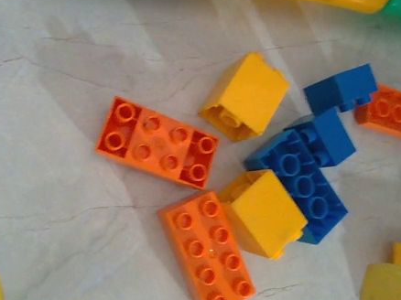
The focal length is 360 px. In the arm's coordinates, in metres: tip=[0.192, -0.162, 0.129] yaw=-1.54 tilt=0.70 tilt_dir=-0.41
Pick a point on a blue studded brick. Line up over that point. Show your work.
Blue studded brick: at (307, 184)
Where the gripper would land: (109, 244)
Gap right in the image ~ 0.116 m
Gap up in the image ~ 0.033 m
Image right, in the arm's axes = (cos(yaw), sin(yaw)) = (cos(-1.54), sin(-1.54)) = (0.031, -1.000)
Image up, in the arm's axes = (-sin(yaw), cos(yaw)) = (1.000, 0.031)
Move = gap right * image right + gap up * image up = 0.116 * (0.031, -1.000) + 0.033 * (1.000, 0.031) = (0.037, -0.115) m
Goal = tip + move = (0.192, -0.162) + (0.037, -0.115) = (0.229, -0.277) m
Distance to move = sqrt(0.037**2 + (-0.115)**2) = 0.121 m
Lined up before the move (within 0.02 m)? 0.121 >= 0.02, so no
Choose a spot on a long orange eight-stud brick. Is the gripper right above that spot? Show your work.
Long orange eight-stud brick: at (206, 252)
Where the gripper would land: (109, 244)
Gap right in the image ~ 0.050 m
Gap up in the image ~ -0.005 m
Image right, in the arm's axes = (cos(yaw), sin(yaw)) = (cos(-1.54), sin(-1.54)) = (0.031, -1.000)
Image up, in the arm's axes = (-sin(yaw), cos(yaw)) = (1.000, 0.031)
Move = gap right * image right + gap up * image up = 0.050 * (0.031, -1.000) + (-0.005) * (1.000, 0.031) = (-0.003, -0.050) m
Goal = tip + move = (0.192, -0.162) + (-0.003, -0.050) = (0.189, -0.212) m
Distance to move = sqrt((-0.003)**2 + (-0.050)**2) = 0.050 m
Lined up (within 0.02 m)? 0.050 >= 0.02, so no
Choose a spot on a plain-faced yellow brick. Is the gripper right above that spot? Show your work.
Plain-faced yellow brick: at (261, 213)
Where the gripper would land: (109, 244)
Gap right in the image ~ 0.077 m
Gap up in the image ~ 0.017 m
Image right, in the arm's axes = (cos(yaw), sin(yaw)) = (cos(-1.54), sin(-1.54)) = (0.031, -1.000)
Image up, in the arm's axes = (-sin(yaw), cos(yaw)) = (1.000, 0.031)
Move = gap right * image right + gap up * image up = 0.077 * (0.031, -1.000) + 0.017 * (1.000, 0.031) = (0.019, -0.076) m
Goal = tip + move = (0.192, -0.162) + (0.019, -0.076) = (0.211, -0.238) m
Distance to move = sqrt(0.019**2 + (-0.076)**2) = 0.078 m
Lined up (within 0.02 m)? 0.078 >= 0.02, so no
